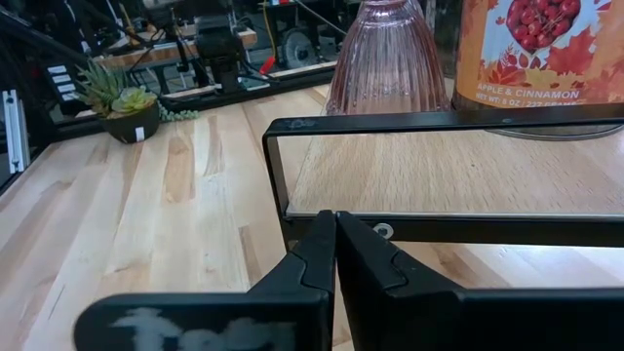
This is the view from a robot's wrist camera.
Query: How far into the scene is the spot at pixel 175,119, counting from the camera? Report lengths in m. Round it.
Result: Looks like 0.65 m.
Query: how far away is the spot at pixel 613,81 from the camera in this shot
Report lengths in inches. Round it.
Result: Approximately 5 in.
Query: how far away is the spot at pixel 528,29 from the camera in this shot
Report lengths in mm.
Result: Looks like 122 mm.
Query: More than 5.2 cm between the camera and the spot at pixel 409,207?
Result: yes
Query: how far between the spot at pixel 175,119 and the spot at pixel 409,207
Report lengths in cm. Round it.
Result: It's about 63 cm.
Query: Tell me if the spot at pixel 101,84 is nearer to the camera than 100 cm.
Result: yes
